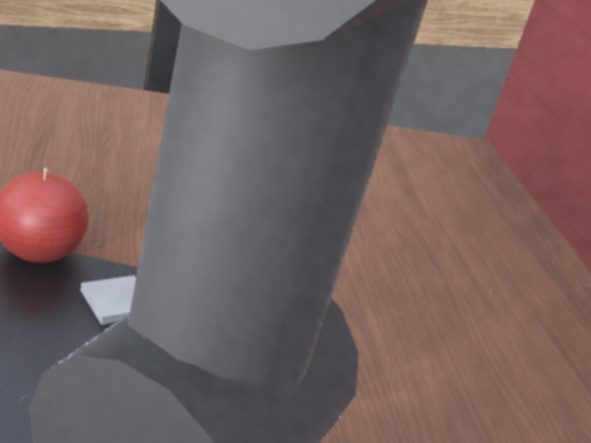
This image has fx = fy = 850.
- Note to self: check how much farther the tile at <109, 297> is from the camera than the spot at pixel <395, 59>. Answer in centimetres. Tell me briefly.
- 41.2 centimetres.
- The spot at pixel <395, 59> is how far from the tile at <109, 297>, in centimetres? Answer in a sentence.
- The distance is about 46.9 centimetres.
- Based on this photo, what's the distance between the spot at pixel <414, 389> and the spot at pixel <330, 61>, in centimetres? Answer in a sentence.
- It comes to 48.0 centimetres.
